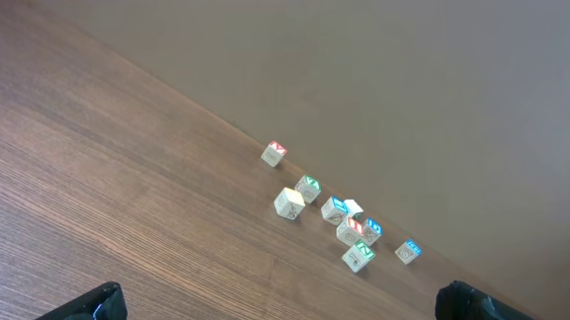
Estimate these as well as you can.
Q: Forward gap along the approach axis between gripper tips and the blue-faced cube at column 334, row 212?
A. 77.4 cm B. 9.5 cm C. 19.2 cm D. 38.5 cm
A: D. 38.5 cm
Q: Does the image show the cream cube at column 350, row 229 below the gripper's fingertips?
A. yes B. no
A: B. no
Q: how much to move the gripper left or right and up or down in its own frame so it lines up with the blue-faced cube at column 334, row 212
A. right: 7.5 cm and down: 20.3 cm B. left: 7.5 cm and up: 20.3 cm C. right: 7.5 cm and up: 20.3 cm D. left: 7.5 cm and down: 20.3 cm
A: A. right: 7.5 cm and down: 20.3 cm
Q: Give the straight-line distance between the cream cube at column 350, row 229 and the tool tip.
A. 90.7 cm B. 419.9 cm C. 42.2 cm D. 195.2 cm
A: C. 42.2 cm
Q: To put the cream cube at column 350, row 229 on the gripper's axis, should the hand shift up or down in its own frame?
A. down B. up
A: A. down
